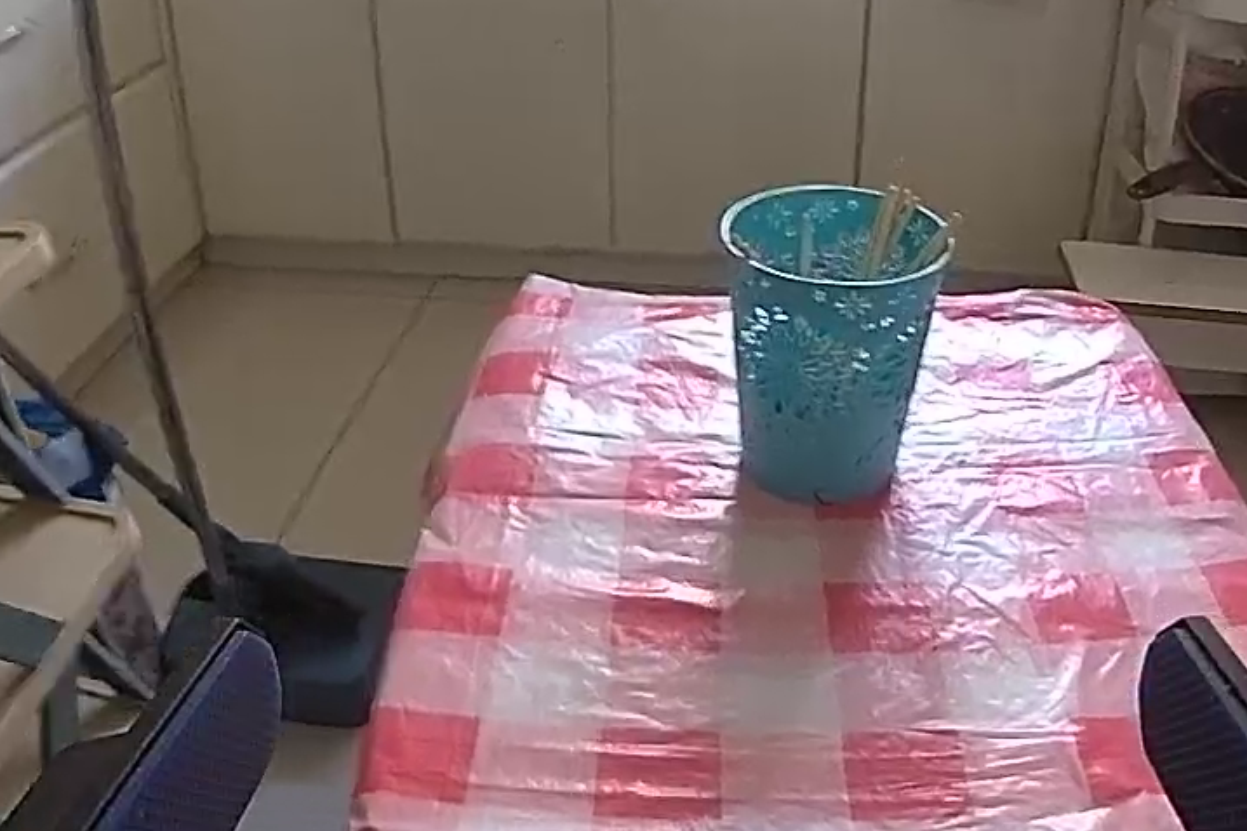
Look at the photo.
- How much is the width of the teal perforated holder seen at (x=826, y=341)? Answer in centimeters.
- 11.1 centimeters
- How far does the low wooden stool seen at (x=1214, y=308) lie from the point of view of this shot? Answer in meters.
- 1.211 meters
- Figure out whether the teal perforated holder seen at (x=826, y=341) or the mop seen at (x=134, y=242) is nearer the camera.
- The teal perforated holder
